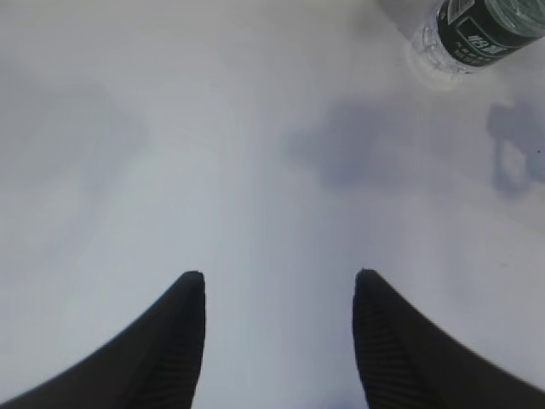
Query: the move, not forward, that aims the claw at the bottle?
A: left 12 centimetres, down 7 centimetres
B: right 12 centimetres, up 7 centimetres
C: right 12 centimetres, down 7 centimetres
D: left 12 centimetres, up 7 centimetres
Result: B: right 12 centimetres, up 7 centimetres
Query: i need the depth for the bottle
A: 43 centimetres
B: 70 centimetres
C: 17 centimetres
D: 27 centimetres
Result: D: 27 centimetres
